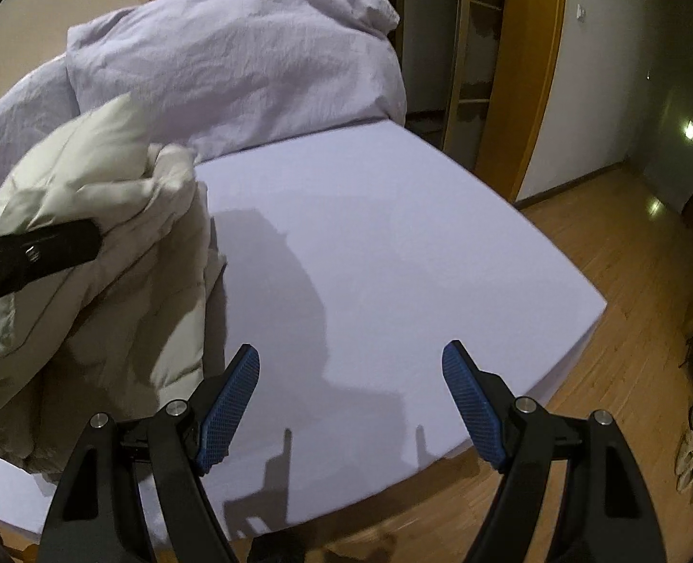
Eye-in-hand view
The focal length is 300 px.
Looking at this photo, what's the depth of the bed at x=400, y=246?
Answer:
28.9 cm
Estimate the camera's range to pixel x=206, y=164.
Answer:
41.2 cm
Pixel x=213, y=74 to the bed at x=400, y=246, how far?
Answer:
37.2 cm
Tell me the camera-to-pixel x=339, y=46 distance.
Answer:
38.3 cm
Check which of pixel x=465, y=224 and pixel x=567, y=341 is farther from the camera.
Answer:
pixel x=465, y=224
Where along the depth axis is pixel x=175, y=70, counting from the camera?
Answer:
29.3 cm
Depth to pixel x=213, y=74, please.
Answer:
32.2 cm
